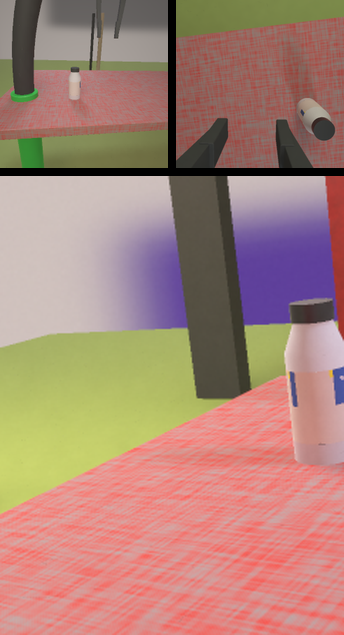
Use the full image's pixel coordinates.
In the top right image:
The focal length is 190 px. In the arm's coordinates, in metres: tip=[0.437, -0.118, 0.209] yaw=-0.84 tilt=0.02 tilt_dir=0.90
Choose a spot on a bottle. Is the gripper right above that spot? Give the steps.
Bottle: at (315, 119)
Going straight down, the gripper lands at: (259, 87)
Offset right in the image ~ 0.085 m
Offset up in the image ~ -0.029 m
Image right, in the arm's axes = (cos(yaw), sin(yaw)) = (cos(-0.84), sin(-0.84)) = (0.667, -0.745)
Image up, in the arm's axes = (-sin(yaw), cos(yaw)) = (0.745, 0.667)
Move = offset right * image right + offset up * image up = 0.085 * (0.667, -0.745) + (-0.029) * (0.745, 0.667) = (0.035, -0.083) m
Goal = tip + move = (0.437, -0.118) + (0.035, -0.083) = (0.472, -0.201) m
Length of the move = sqrt(0.035**2 + (-0.083)**2) = 0.090 m
Lined up (within 0.02 m)? 0.090 >= 0.02, so no
